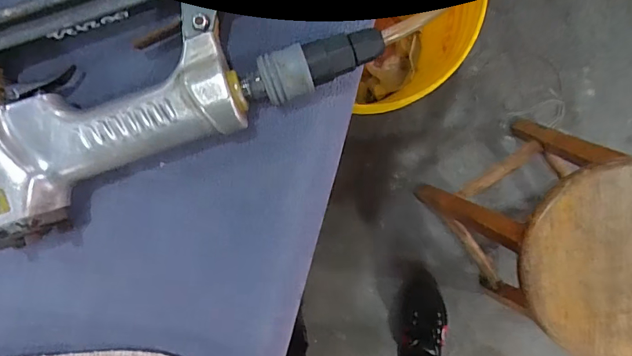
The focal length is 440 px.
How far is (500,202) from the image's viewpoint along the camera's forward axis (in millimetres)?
1052

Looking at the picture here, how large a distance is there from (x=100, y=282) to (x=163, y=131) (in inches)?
4.57

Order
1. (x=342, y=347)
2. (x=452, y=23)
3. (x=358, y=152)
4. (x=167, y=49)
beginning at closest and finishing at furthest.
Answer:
(x=167, y=49) → (x=452, y=23) → (x=358, y=152) → (x=342, y=347)

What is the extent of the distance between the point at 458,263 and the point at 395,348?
248 millimetres

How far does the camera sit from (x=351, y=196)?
3.088 ft

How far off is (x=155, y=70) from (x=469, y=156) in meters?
0.838

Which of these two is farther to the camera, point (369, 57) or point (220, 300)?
point (220, 300)

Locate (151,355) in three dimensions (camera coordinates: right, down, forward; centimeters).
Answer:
(-10.3, 11.1, 27.4)

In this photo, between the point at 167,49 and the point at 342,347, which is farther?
the point at 342,347

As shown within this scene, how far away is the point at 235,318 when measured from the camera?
28.6 centimetres

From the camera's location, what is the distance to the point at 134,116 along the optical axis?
24.0 cm

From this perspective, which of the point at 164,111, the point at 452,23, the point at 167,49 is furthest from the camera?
the point at 452,23

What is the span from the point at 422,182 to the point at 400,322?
326 mm

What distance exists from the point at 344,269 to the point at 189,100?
816mm

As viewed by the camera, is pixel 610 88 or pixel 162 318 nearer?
pixel 162 318

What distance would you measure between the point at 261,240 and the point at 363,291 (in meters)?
0.786

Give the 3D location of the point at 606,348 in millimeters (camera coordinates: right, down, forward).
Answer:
(370, 217, 555)

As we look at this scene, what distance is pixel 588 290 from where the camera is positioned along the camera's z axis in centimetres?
56.0

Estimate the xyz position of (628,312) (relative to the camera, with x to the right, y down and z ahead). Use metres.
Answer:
(0.402, 0.173, 0.561)

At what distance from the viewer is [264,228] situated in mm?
275

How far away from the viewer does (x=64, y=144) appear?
24.1cm

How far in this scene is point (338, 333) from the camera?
1.036 meters

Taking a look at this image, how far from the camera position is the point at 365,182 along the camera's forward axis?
0.949m
